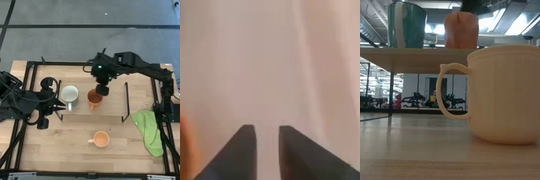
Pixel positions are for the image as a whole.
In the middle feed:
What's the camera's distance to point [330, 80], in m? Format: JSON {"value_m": 0.423}
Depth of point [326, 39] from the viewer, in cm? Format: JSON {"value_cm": 42.9}
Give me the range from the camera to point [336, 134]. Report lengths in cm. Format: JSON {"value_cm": 41.6}
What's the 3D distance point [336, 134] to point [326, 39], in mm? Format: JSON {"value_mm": 124}
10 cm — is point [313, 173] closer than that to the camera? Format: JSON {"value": true}
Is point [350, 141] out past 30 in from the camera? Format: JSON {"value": false}
